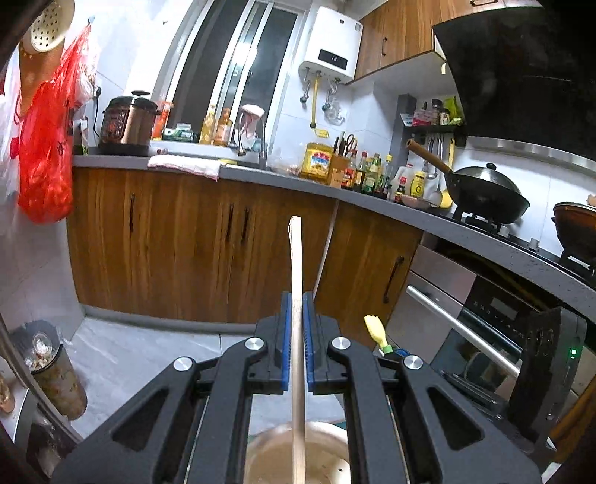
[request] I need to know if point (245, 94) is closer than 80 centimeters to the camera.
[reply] No
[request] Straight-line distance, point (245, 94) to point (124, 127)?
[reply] Approximately 933 millimeters
